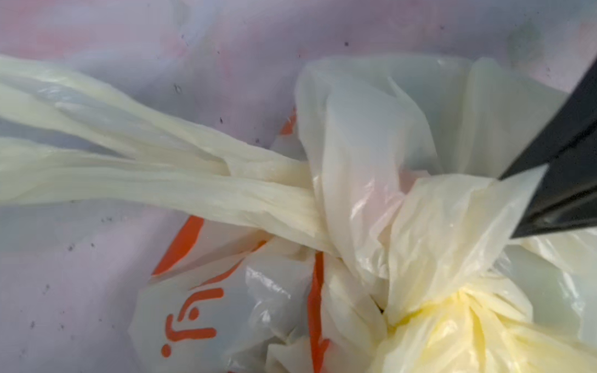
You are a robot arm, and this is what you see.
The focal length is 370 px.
Of the pair the point at column 482, row 51 and the point at column 417, row 354, the one farther out is the point at column 482, row 51.
Of the two, the point at column 565, row 42 and the point at column 158, row 250, the one nearest the camera is the point at column 158, row 250.
The distance from the camera to the point at column 441, row 22 is eleven inches.
The depth of the point at column 543, row 68 is ten inches.
